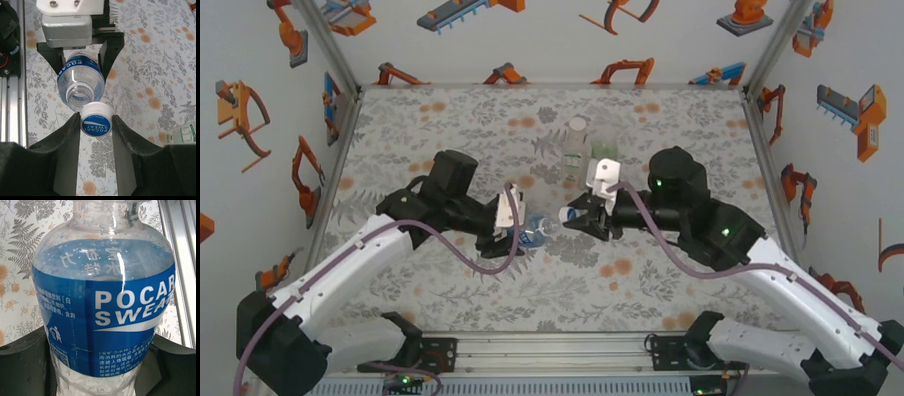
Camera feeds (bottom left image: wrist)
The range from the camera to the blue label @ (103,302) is five centimetres.
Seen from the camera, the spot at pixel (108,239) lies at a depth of six centimetres.
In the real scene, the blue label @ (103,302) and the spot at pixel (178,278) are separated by thirty-one centimetres, point to point.
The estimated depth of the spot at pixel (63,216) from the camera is thirty-seven centimetres.
